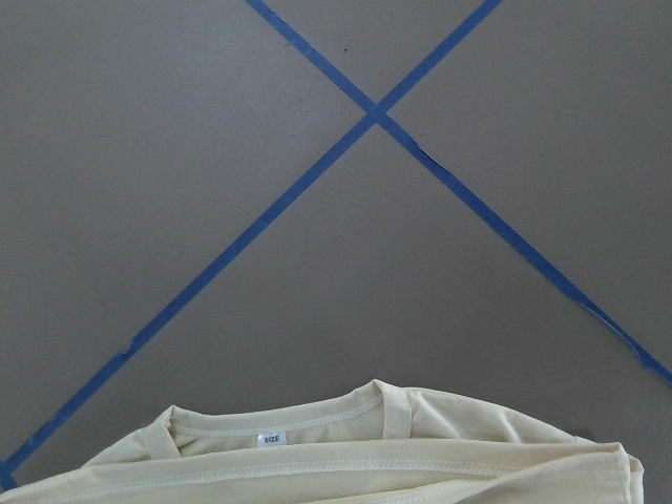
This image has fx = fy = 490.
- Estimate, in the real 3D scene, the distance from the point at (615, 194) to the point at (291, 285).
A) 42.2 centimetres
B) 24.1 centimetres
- B
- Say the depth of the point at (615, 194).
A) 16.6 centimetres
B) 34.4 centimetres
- B
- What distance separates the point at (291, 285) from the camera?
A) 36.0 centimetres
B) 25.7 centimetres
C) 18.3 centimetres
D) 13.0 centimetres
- A
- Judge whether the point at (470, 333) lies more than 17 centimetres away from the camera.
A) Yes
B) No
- A
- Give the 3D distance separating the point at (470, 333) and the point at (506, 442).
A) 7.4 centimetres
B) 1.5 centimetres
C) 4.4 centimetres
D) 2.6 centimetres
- A
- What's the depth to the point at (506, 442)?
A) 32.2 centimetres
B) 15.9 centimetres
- A
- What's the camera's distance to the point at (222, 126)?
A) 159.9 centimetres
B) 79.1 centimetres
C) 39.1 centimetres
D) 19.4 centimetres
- C
